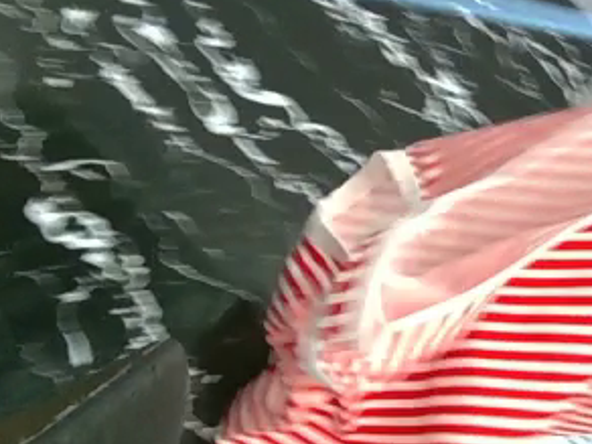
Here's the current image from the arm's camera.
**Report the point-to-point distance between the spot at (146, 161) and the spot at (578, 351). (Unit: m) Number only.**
0.314

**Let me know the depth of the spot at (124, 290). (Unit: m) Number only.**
0.465

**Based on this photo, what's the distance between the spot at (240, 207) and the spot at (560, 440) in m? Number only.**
0.274

